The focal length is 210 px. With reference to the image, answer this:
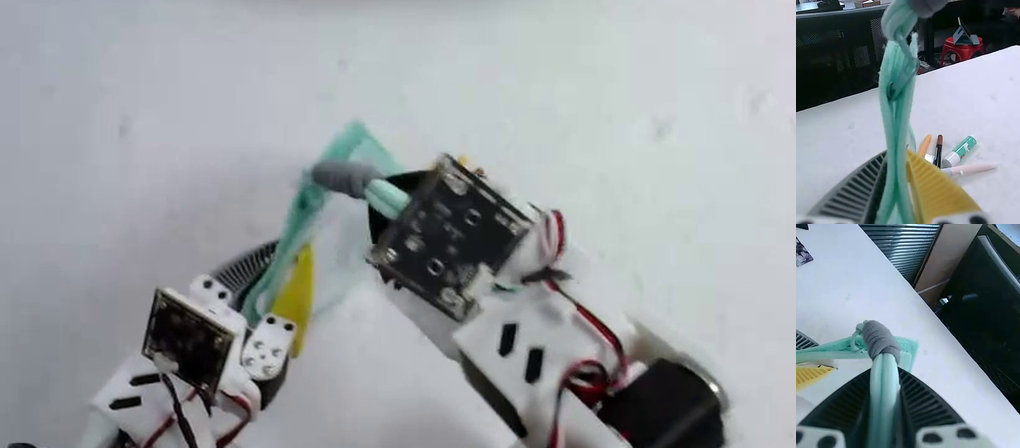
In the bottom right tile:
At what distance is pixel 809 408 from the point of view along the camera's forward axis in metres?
0.327

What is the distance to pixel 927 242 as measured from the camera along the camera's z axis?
1.135m

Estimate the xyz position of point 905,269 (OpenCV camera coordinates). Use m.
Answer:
(-0.013, -0.391, 1.231)

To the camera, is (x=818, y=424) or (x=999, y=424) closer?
(x=818, y=424)

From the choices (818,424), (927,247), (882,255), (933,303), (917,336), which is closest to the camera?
(818,424)

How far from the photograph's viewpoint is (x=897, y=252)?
3.554ft

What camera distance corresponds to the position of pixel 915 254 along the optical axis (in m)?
1.175

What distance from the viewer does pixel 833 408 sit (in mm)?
92

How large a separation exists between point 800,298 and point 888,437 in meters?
0.424

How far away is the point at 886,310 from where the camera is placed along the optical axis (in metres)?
0.526

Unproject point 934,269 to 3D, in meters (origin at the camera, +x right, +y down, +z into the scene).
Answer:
(0.160, -0.408, 1.292)

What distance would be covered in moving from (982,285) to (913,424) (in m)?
0.580

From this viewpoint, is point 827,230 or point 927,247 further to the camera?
point 927,247

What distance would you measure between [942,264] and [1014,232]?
0.557 meters

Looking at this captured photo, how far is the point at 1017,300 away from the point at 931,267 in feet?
2.687

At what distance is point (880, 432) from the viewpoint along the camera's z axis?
0.095 metres

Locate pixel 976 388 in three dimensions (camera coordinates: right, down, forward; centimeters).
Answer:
(16.1, 12.4, 50.7)

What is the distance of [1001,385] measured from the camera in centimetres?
72.4

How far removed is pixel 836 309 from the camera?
1.510ft

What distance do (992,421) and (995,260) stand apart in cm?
36.7

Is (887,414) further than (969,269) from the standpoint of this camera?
No

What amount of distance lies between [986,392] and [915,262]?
3.007 feet

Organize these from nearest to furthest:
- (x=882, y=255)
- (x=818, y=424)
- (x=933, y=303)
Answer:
(x=818, y=424), (x=882, y=255), (x=933, y=303)
